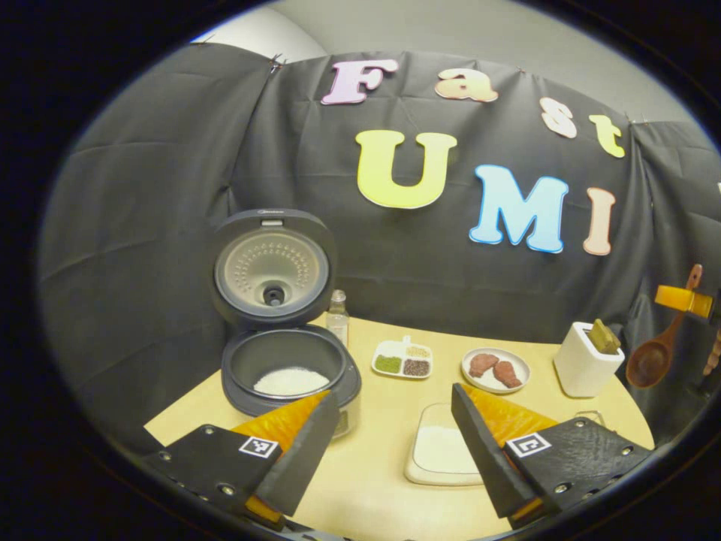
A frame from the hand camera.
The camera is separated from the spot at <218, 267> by 14.4 in.
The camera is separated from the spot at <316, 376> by 18.2 in.
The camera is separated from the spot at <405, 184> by 29.6 in.
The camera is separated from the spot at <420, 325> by 33.2 in.
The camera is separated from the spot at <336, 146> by 30.7 in.
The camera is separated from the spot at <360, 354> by 25.7 in.
